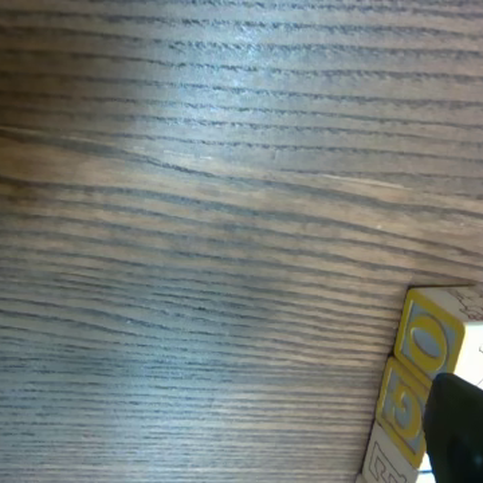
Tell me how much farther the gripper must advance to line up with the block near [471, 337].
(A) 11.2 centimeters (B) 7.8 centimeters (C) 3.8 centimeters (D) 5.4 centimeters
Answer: C
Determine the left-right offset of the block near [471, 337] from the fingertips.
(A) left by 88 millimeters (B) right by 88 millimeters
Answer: B
